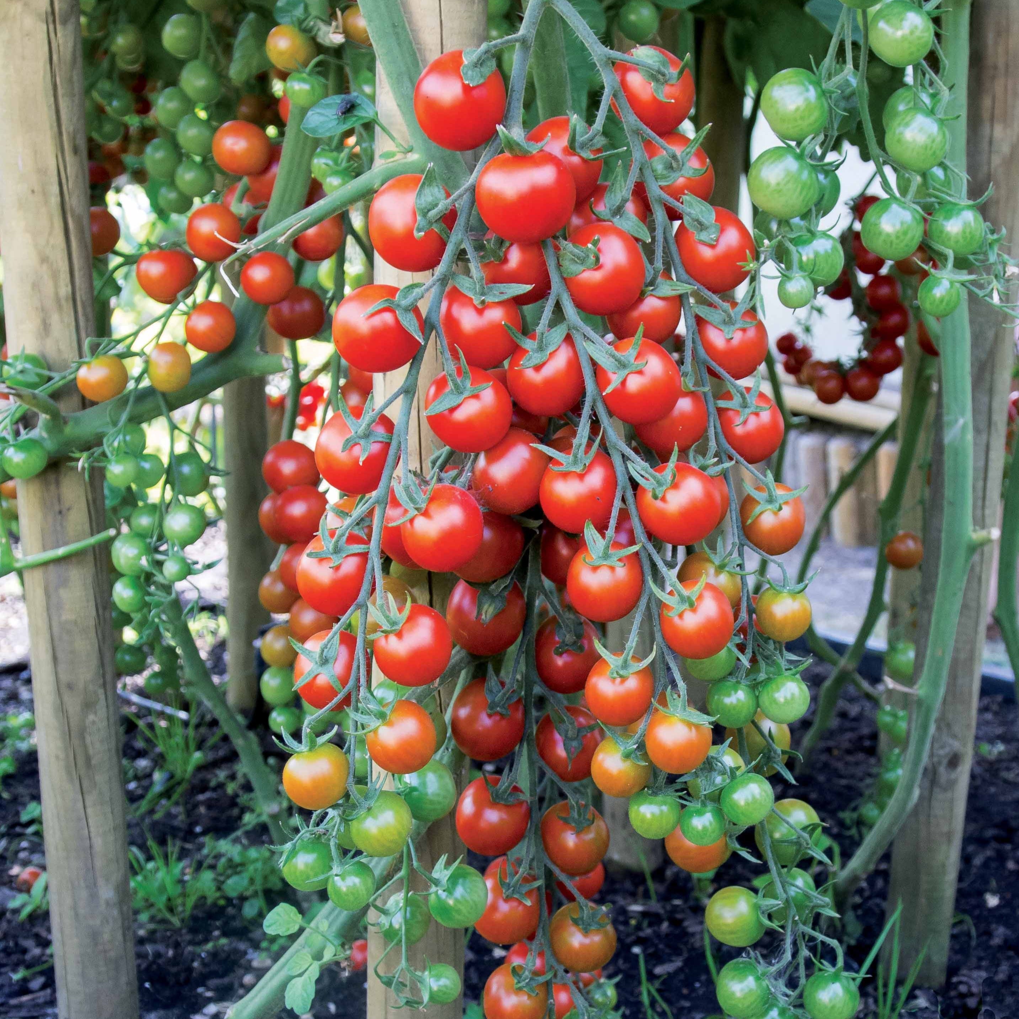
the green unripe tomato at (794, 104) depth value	0.533 m
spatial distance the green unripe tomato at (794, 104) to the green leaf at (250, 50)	0.382 m
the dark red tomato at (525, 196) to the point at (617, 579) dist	0.119 m
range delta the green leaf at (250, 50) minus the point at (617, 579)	0.333 m
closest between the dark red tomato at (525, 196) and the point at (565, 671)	the dark red tomato at (525, 196)
